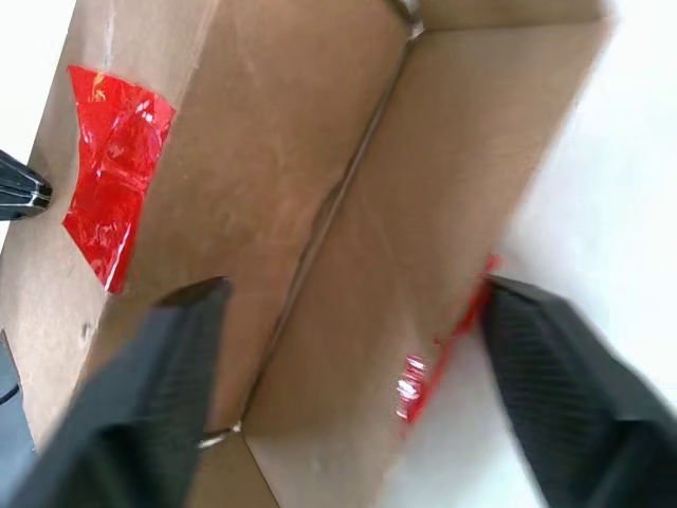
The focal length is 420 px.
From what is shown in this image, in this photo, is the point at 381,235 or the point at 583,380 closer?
the point at 583,380

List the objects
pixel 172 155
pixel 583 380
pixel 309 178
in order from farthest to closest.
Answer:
pixel 309 178
pixel 172 155
pixel 583 380

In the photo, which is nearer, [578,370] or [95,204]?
[578,370]

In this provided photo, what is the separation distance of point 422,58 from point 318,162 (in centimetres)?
4.2

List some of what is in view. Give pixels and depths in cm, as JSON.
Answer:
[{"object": "red tape shred", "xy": [421, 376], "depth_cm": 9.4}]

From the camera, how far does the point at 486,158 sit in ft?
0.303

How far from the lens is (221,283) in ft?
0.295

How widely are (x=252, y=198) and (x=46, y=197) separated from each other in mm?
72

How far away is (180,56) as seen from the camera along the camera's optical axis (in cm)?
8.5

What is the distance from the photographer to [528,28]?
90 millimetres

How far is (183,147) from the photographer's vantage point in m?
0.090

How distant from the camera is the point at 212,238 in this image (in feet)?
0.341

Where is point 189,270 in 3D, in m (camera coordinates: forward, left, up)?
(0.100, 0.034, -0.004)

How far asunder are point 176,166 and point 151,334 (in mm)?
39

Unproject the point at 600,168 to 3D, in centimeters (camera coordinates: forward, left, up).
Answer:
(9.2, -6.0, 1.9)

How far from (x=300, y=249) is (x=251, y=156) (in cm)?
3.8

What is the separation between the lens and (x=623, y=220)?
9.1cm

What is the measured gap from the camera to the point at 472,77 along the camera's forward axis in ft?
0.338
